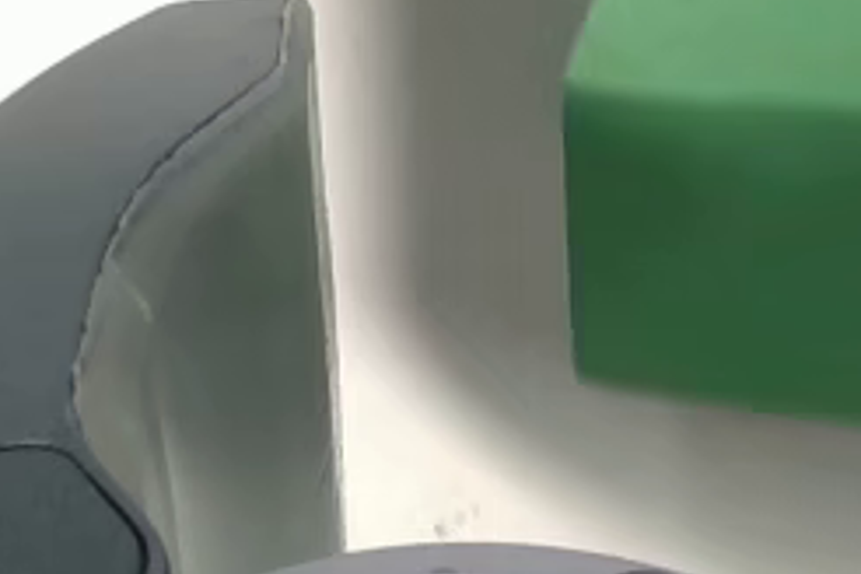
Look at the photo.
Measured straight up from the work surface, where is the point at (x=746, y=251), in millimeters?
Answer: 41
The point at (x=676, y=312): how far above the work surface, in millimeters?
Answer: 41
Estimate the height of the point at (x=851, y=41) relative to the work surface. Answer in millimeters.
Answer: 28
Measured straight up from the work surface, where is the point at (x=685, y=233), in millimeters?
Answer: 40
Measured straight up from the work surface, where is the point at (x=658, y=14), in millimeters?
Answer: 25
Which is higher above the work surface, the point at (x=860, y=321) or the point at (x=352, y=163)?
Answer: point at (x=860, y=321)
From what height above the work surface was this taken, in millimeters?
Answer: 153
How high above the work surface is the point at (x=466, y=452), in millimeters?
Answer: 0
